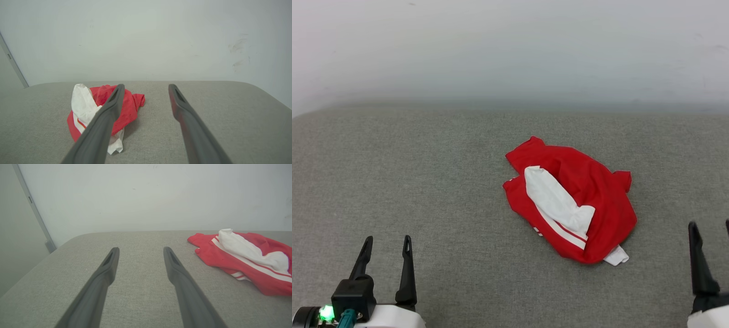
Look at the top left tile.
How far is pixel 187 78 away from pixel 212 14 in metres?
0.32

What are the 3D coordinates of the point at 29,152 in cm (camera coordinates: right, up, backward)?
(-24.9, -15.4, -21.8)

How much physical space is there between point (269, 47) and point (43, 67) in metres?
1.33

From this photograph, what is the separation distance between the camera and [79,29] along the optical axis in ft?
1.98

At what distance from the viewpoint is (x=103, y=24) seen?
574 millimetres

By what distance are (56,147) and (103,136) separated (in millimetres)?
255

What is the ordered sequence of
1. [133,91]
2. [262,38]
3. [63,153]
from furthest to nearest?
[262,38] > [133,91] > [63,153]

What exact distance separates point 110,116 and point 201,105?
299 millimetres

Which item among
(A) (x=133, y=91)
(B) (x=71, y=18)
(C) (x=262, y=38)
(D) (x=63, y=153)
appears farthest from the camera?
(B) (x=71, y=18)

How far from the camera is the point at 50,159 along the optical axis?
0.21 metres

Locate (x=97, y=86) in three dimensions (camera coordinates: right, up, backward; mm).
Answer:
(-205, -23, -476)

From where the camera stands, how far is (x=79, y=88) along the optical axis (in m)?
0.29

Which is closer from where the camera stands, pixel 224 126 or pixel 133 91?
pixel 224 126

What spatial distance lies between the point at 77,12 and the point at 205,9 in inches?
25.08

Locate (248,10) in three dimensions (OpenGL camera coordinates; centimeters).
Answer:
(45.0, 30.7, -45.7)

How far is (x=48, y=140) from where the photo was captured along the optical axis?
240 millimetres

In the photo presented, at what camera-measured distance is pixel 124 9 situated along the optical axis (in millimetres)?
531

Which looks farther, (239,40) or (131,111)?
(239,40)

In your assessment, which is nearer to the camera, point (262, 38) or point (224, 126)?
point (224, 126)

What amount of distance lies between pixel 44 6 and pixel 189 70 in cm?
87.5

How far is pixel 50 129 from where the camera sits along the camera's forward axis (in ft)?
0.88

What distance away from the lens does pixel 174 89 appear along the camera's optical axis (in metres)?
0.10

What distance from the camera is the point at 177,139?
0.732 feet
